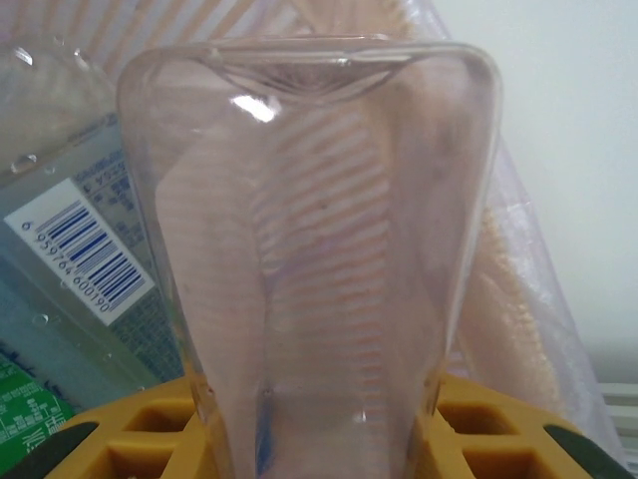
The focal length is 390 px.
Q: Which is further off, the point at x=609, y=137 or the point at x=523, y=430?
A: The point at x=609, y=137
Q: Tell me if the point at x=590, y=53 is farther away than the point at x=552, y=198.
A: No
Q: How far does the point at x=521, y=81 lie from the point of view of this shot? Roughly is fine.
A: 27 cm
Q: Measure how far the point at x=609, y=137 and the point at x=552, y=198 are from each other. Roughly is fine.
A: 5 cm
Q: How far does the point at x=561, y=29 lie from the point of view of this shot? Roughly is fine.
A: 24 cm
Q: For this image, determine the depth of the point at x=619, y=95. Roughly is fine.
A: 24 cm
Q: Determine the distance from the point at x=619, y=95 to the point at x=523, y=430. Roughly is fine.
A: 27 cm
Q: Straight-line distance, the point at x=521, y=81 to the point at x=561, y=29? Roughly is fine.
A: 4 cm
